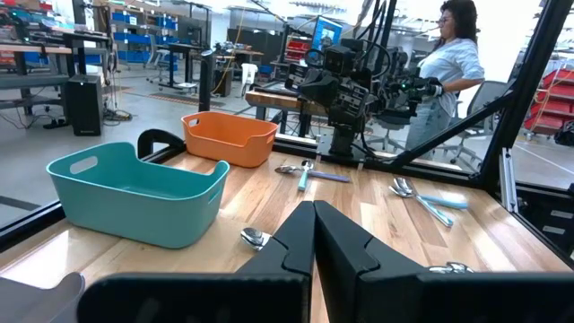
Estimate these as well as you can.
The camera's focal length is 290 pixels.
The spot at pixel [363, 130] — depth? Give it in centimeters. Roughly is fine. It's roughly 72 cm from the lens.
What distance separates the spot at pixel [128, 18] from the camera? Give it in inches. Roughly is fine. Around 174 in.
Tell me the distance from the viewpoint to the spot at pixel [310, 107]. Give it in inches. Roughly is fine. Its depth is about 69 in.
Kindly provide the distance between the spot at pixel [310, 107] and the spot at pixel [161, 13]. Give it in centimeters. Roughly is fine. It's about 398 cm.
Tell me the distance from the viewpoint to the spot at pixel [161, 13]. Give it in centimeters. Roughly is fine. 447 cm or so.
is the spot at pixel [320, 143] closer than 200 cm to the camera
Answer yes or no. Yes.
